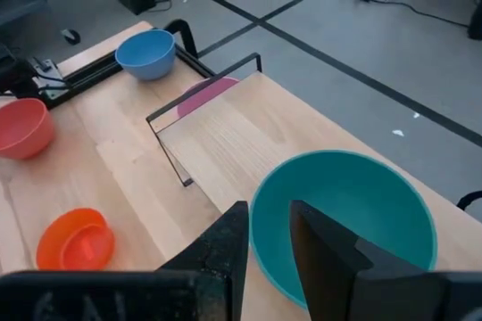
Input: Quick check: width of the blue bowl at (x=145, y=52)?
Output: around 14.7 cm
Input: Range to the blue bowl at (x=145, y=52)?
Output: around 75.4 cm
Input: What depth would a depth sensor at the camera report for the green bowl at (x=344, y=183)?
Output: around 28.4 cm
